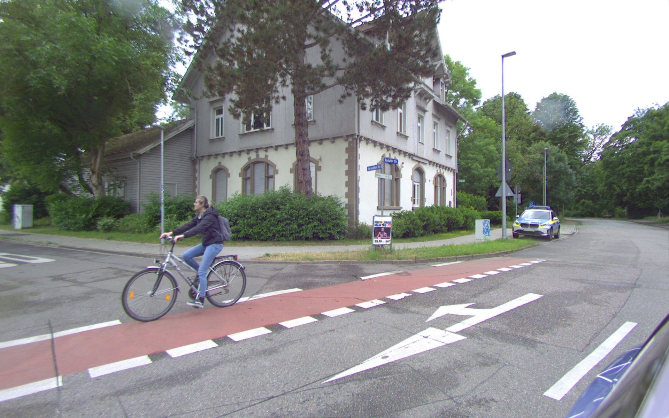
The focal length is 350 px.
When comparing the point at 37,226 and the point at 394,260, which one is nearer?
the point at 394,260

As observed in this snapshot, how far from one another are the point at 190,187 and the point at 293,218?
13136 millimetres

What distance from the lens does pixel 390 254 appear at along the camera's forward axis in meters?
10.4

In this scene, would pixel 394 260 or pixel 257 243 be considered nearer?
pixel 394 260

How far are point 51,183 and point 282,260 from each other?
59.4 ft

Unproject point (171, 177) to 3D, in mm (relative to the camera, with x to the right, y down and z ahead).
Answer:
(-10413, -1715, 22708)

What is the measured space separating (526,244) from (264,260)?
11.4m

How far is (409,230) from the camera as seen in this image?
16.3 meters

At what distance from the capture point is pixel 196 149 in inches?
919

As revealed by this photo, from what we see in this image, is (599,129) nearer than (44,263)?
No

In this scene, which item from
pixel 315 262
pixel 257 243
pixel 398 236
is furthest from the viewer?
pixel 398 236

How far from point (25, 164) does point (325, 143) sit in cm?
1781

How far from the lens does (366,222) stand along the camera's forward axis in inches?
587

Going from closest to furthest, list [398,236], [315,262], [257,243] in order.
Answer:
[315,262], [257,243], [398,236]

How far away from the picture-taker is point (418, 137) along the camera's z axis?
2257cm

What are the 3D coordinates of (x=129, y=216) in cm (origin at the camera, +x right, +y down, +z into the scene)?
(-1129, 62, 1947)

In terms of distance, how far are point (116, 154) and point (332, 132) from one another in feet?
46.9

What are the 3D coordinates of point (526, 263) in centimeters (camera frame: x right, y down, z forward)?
(545, 158, 962)

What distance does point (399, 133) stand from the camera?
19822mm

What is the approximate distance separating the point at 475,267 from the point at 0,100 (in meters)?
23.1

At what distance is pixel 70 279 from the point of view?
779 cm

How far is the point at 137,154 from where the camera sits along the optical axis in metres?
21.3

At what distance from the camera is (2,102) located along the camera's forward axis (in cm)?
1611
